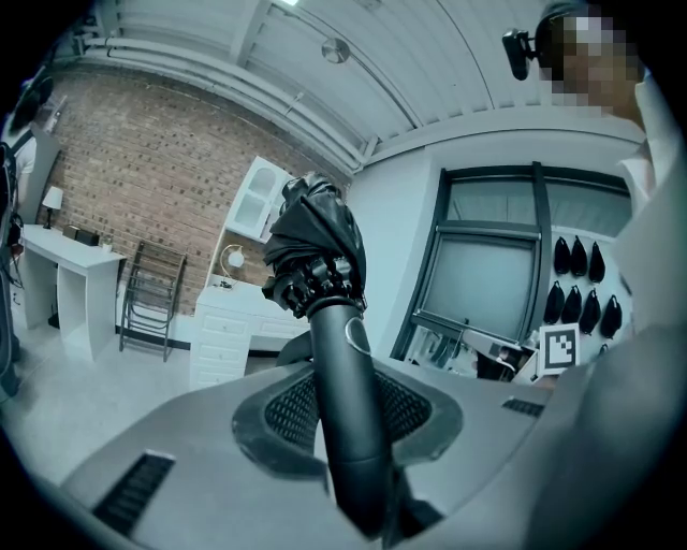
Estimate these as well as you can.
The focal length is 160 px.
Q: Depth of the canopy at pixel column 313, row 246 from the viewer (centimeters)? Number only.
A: 10.9
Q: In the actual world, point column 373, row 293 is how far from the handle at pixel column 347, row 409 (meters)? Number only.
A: 1.305
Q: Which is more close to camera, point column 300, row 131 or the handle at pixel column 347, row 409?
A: handle at pixel column 347, row 409
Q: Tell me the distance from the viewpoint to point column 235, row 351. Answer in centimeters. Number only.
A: 97.1
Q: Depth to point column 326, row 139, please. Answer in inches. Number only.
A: 57.4
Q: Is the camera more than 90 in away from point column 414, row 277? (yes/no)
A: no
